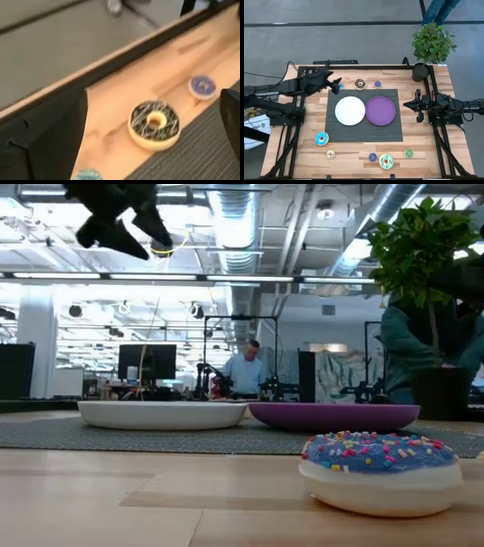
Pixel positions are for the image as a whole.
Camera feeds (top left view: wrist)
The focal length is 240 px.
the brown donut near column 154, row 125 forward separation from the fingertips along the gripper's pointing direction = 22.6 cm
